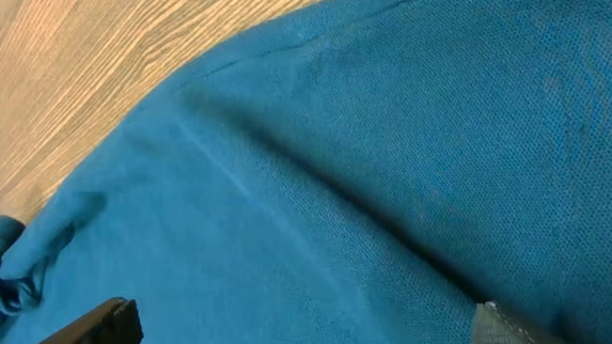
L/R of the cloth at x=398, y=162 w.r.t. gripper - right
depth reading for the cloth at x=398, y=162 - 170 millimeters
